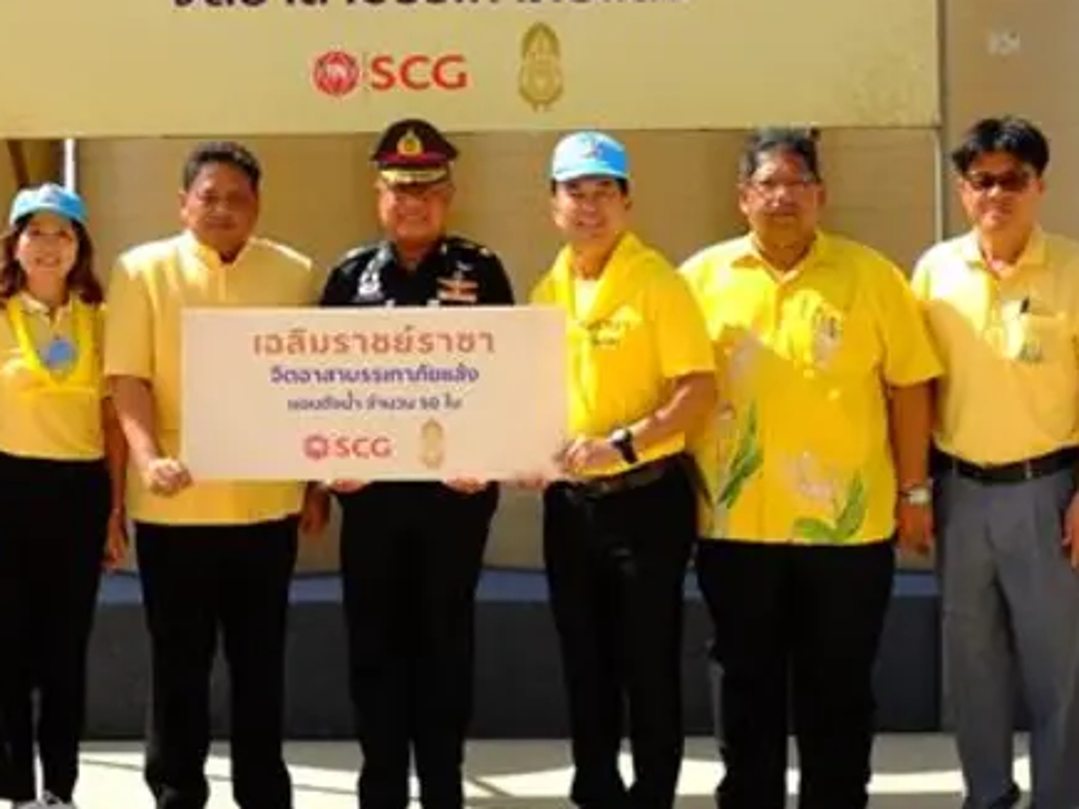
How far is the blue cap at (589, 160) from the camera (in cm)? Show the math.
Opposite edges: (550, 159), (628, 157)
Actual size ≈ 17.9 cm
Size in the image = √((628 − 550)² + (159 − 157)²) = 78 px
Focal length ≈ 1450 px
Depth = focal length × actual size / size in the image = 1450 × 17.9 / 78 = 332.8 cm
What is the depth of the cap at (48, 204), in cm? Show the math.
Opposite edges: (9, 209), (86, 208)
Actual size ≈ 18.8 cm
Size in the image = √((86 − 9)² + (209 − 208)²) = 77 px
Depth = focal length × actual size / size in the image = 1450 × 18.8 / 77 = 354.0 cm
